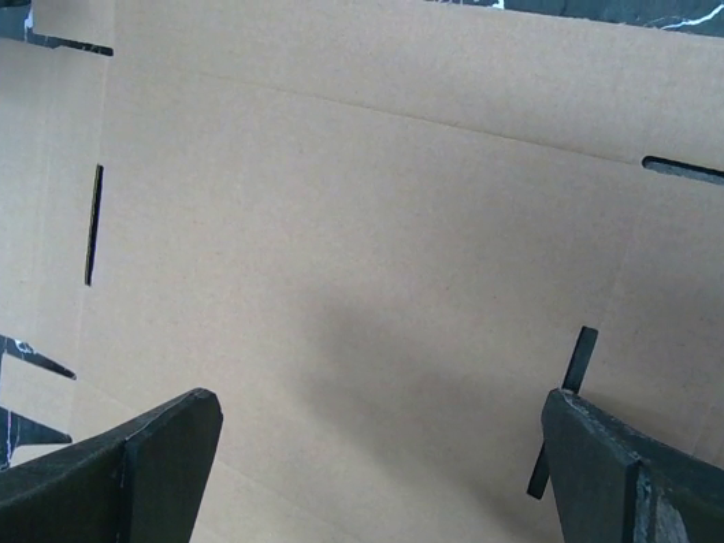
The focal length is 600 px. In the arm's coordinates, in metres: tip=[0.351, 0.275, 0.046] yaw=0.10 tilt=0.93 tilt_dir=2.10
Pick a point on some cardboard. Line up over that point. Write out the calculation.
Cardboard: pixel (383, 205)
Spot straight below the gripper: (429, 388)
Error right in the picture: about -0.014 m
Error up in the picture: about 0.054 m
Picture right, in the arm's axes = (cos(yaw), sin(yaw)) = (cos(0.10), sin(0.10)) = (0.995, 0.100)
Picture up, in the arm's axes = (-sin(yaw), cos(yaw)) = (-0.100, 0.995)
Move = error right * picture right + error up * picture up = -0.014 * (0.995, 0.100) + 0.054 * (-0.100, 0.995) = (-0.019, 0.052) m
New position = tip + move = (0.351, 0.275) + (-0.019, 0.052) = (0.332, 0.327) m
Distance to move = sqrt((-0.019)^2 + 0.052^2) = 0.055 m
Lined up before moving (within 0.02 m)? 0.055 >= 0.02, so no
